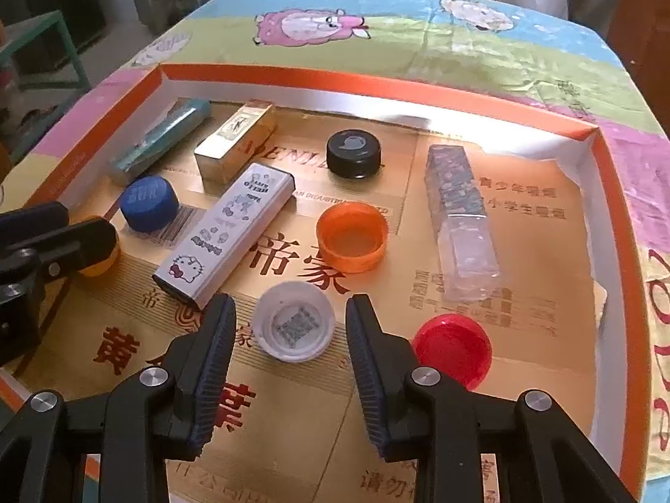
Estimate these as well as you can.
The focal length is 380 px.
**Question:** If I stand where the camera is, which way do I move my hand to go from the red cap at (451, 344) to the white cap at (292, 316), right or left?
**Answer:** left

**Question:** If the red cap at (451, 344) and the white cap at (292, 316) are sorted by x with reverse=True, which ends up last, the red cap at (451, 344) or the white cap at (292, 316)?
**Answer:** the white cap

